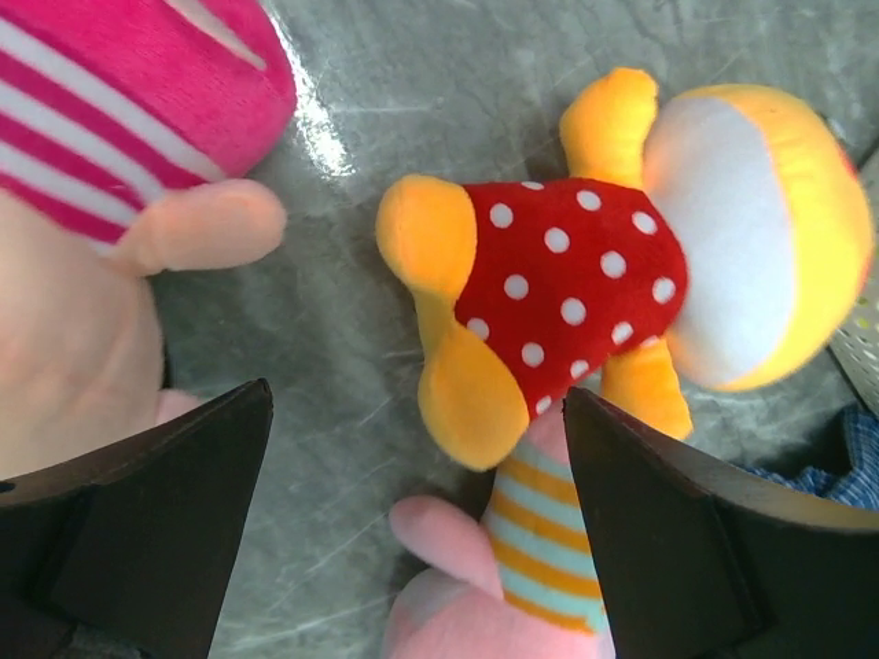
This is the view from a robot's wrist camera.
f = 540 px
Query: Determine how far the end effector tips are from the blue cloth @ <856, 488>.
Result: 0.28 meters
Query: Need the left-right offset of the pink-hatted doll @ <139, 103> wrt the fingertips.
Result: Left 0.06 meters
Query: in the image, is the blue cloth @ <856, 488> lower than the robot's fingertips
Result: Yes
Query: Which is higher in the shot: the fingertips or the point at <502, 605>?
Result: The fingertips
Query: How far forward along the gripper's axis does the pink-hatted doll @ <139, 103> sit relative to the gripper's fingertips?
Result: 0.04 meters
